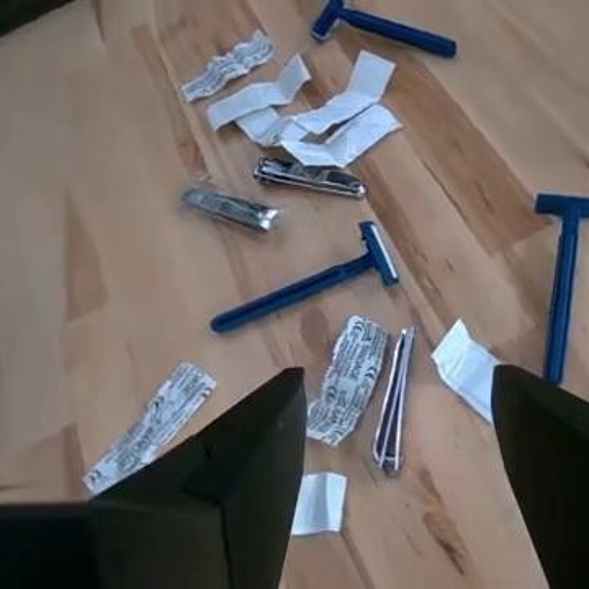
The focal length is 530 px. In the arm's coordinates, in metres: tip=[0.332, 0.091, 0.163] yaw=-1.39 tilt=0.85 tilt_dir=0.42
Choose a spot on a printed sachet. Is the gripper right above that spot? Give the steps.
Printed sachet: pixel (350, 380)
Spot straight below the gripper: (472, 486)
Offset right in the picture ≈ -0.058 m
Offset up in the picture ≈ 0.054 m
Picture right, in the arm's axes = (cos(yaw), sin(yaw)) = (cos(-1.39), sin(-1.39)) = (0.180, -0.984)
Picture up, in the arm's axes = (-sin(yaw), cos(yaw)) = (0.984, 0.180)
Move = offset right × picture right + offset up × picture up = -0.058 × (0.180, -0.984) + 0.054 × (0.984, 0.180) = (0.043, 0.067) m
New position = tip + move = (0.332, 0.091) + (0.043, 0.067) = (0.375, 0.158) m
Distance to move = √(0.043² + 0.067²) = 0.080 m
Lined up (within 0.02 m)? 0.080 ≥ 0.02, so no
